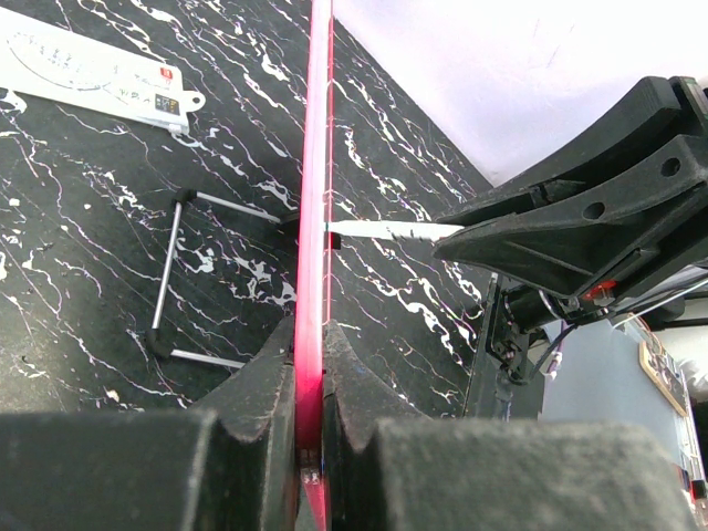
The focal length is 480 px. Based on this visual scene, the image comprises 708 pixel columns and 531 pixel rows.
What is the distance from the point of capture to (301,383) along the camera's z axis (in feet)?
0.337

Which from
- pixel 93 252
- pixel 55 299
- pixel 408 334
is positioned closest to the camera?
pixel 55 299

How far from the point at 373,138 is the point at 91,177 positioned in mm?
396

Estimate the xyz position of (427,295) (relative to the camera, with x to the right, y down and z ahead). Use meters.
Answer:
(0.088, 0.037, 0.586)

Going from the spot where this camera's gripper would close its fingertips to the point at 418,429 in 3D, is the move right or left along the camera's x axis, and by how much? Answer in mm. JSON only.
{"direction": "right", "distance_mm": 19}

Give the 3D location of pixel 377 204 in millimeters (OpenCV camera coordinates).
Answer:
(29, -77, 604)

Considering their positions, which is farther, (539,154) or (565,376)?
(539,154)

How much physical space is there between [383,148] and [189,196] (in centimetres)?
33.1

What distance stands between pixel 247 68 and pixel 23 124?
273 mm

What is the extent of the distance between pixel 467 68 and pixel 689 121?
0.622 metres

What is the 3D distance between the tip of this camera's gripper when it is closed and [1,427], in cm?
11.8

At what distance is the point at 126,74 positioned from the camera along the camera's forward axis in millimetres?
430

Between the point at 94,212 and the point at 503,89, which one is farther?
the point at 503,89

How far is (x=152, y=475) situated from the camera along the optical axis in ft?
0.099

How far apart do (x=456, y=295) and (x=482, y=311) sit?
5.3 cm

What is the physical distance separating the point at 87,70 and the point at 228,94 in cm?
14.7

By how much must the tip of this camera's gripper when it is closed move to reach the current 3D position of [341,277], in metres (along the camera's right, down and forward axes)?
(0.000, -0.007, 0.353)

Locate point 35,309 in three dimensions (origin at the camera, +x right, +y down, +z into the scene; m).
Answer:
(-0.210, 0.029, 0.298)

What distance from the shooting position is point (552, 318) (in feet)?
2.132

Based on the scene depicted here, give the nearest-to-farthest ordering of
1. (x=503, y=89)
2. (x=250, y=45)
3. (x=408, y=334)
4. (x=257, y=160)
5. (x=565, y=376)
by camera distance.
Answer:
(x=257, y=160) < (x=408, y=334) < (x=250, y=45) < (x=565, y=376) < (x=503, y=89)

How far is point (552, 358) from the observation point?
2.348 ft

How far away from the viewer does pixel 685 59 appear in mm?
693

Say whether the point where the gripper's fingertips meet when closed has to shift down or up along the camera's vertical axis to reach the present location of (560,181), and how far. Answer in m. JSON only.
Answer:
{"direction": "up", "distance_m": 0.061}

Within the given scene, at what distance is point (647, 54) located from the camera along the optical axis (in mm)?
702

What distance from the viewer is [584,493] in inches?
1.24

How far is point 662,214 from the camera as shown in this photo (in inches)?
8.42

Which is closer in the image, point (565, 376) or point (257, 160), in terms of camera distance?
point (257, 160)
